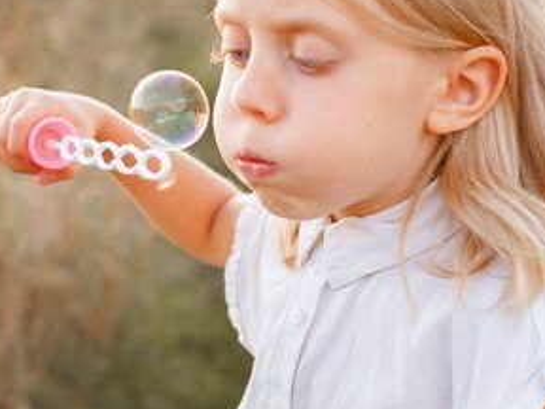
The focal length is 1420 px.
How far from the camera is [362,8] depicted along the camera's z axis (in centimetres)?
141

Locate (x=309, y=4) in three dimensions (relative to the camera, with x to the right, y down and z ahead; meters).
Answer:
(0.04, -0.20, 1.41)

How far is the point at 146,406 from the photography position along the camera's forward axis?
11.3ft

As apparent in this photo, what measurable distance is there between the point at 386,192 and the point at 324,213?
3.9 inches

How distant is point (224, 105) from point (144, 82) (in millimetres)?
297

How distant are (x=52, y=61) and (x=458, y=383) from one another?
3.40 m

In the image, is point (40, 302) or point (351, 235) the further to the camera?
point (40, 302)

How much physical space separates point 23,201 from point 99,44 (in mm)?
1550

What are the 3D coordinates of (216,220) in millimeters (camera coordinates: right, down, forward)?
(-74, 21, 1898)

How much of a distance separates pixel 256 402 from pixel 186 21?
4.74m

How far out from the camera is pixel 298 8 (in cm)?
141

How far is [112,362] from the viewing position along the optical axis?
3.53 metres

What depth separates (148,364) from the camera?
140 inches

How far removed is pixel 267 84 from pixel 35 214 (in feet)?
7.46

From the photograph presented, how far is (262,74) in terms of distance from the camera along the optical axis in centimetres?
140

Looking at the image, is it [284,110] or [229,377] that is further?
[229,377]

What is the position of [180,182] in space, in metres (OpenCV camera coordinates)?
(-0.12, -0.03, 1.87)

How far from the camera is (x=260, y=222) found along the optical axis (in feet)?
5.93

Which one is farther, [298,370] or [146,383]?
[146,383]

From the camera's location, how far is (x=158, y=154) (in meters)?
1.61

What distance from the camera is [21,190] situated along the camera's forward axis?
3.61 meters
